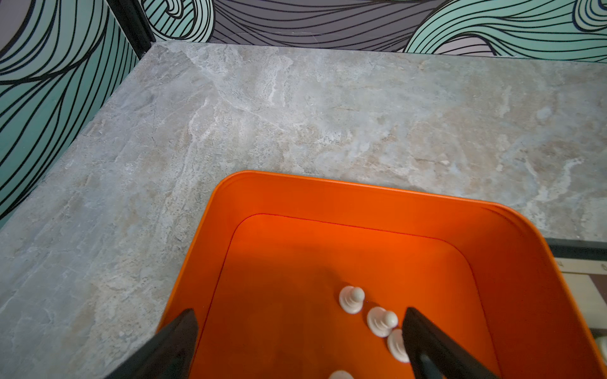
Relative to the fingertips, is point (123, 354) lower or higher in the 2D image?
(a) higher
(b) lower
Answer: (b) lower
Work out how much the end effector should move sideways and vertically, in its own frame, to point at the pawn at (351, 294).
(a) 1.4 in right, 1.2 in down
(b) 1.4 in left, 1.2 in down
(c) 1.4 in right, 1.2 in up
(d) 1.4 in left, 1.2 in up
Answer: (a) 1.4 in right, 1.2 in down
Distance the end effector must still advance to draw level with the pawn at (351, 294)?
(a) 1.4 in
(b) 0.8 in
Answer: (a) 1.4 in
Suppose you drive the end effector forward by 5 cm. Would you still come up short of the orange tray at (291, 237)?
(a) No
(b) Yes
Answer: (b) Yes
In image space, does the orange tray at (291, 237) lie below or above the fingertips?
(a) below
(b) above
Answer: (b) above
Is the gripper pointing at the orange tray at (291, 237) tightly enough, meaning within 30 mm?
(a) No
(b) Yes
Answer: (b) Yes
